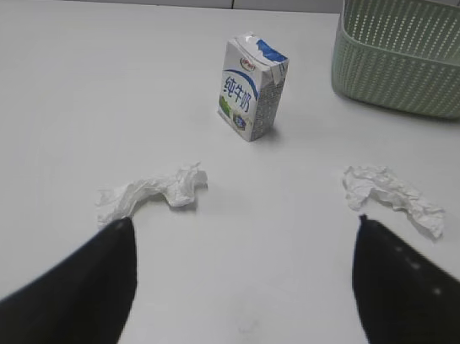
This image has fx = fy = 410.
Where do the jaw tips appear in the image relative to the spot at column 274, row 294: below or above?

above

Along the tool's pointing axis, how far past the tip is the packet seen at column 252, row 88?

approx. 31.7 cm

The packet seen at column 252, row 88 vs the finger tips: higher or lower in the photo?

higher

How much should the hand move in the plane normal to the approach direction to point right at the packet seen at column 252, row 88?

right by 1.3 cm, down by 3.2 cm

